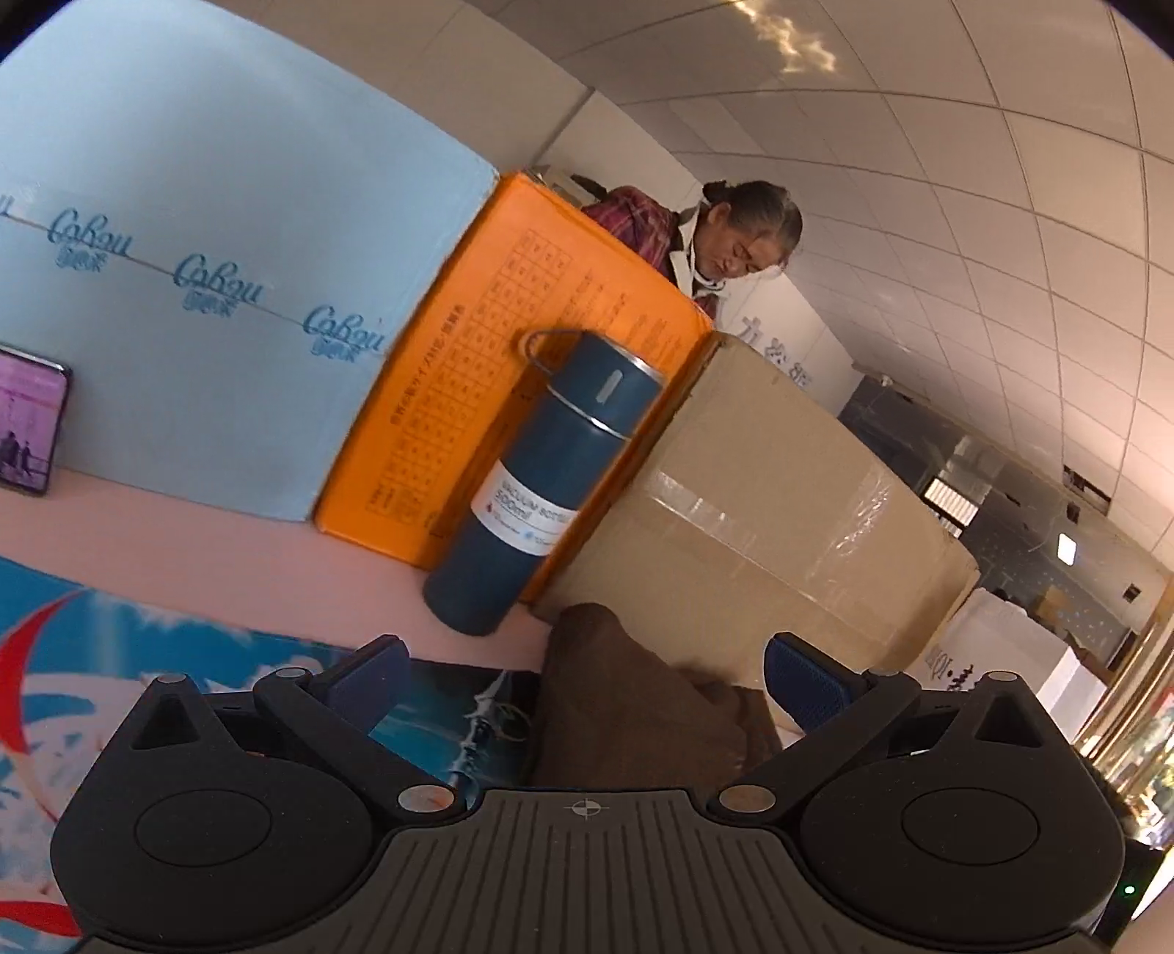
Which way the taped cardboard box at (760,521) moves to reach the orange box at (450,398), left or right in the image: left.
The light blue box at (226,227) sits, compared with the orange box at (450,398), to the left in the photo.
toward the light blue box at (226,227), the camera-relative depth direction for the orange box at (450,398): closer
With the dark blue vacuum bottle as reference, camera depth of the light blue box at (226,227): closer.
